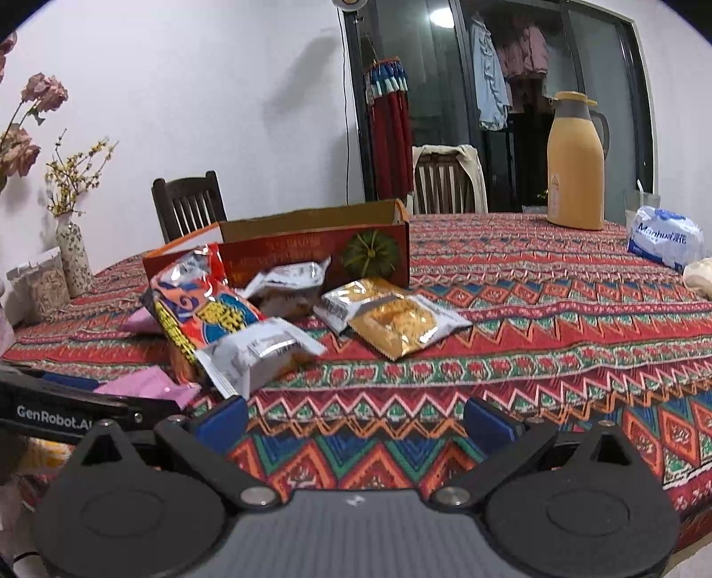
Camera-to-point at column 200, row 107 range in metres?
=> 1.106 m
How much farther off is the point at column 501, row 323 than the point at column 509, row 383 in metres?
=> 0.066 m
How much is the distance from the point at column 200, row 107 to the point at column 501, row 323 in metres?
=> 1.502 m
Along the viewing direction, how far away is the point at column 488, row 112 in metres?
=> 2.009 m
The point at column 228, row 295 or the point at column 388, row 475: which one is farther away from the camera?
=> the point at column 228, row 295
Give me the depth of the point at column 394, row 456. I need it in metres.
=> 0.150 m
